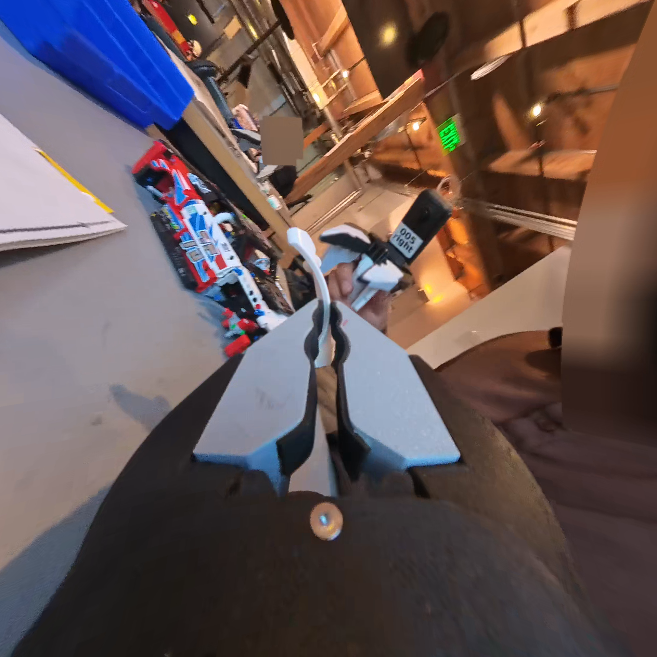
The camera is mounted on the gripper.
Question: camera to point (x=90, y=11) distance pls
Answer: Approx. 16.2 in

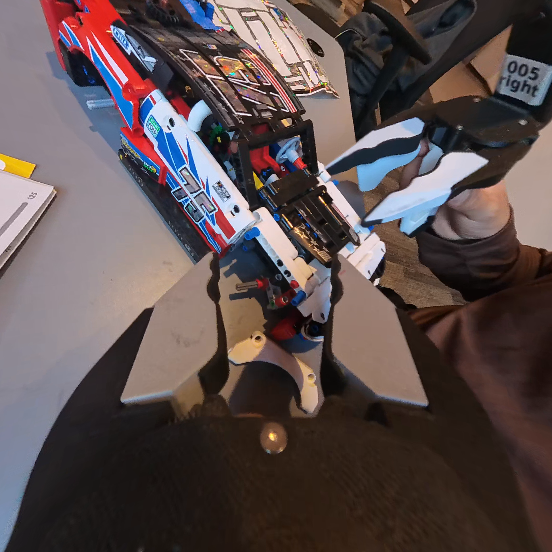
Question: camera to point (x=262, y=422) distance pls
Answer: Approx. 2.1 in

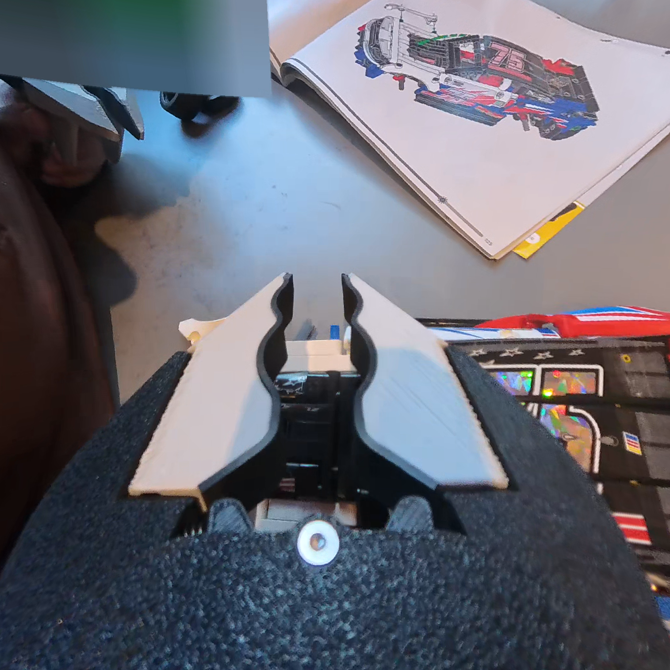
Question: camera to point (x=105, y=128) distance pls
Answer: Approx. 8.1 in

